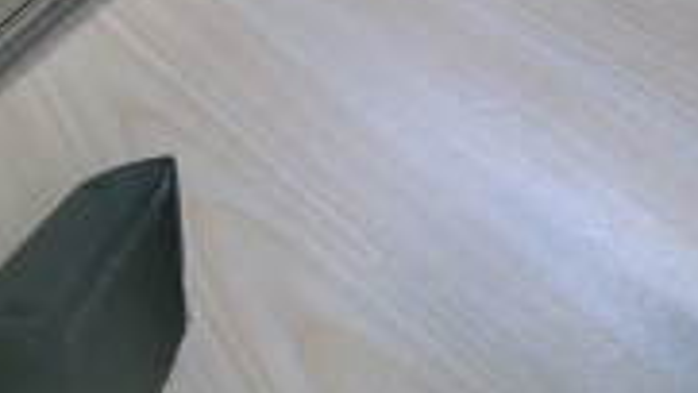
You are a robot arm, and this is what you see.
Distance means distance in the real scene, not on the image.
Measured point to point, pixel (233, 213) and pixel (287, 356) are 1.4 inches apart.
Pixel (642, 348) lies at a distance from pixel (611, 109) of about 1.8 inches.
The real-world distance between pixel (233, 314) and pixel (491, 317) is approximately 2.0 inches.
